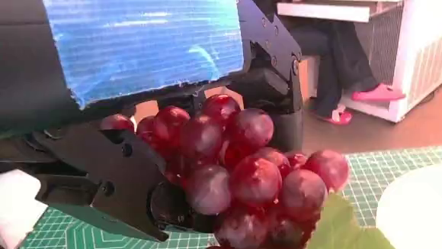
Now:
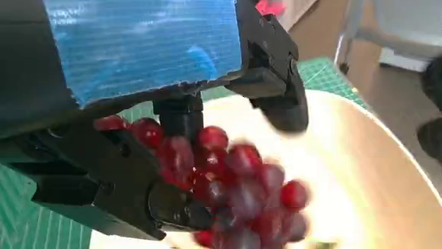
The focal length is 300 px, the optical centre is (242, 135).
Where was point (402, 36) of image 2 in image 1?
out of view
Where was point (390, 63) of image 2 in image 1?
out of view
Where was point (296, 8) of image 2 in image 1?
[412, 96]
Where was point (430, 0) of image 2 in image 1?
out of view
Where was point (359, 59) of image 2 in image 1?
out of view
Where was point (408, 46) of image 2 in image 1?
out of view
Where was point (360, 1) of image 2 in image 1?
out of view
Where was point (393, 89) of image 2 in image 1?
out of view
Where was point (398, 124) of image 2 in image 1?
out of view
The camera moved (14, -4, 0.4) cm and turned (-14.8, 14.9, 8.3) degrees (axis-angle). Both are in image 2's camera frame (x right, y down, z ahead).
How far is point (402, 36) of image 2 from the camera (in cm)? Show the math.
Same point in image 1: out of view, so can't triangulate
Estimated depth ≈ 91.2 cm
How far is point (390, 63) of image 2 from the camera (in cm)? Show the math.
Same point in image 1: out of view, so can't triangulate
Estimated depth ≈ 161.9 cm
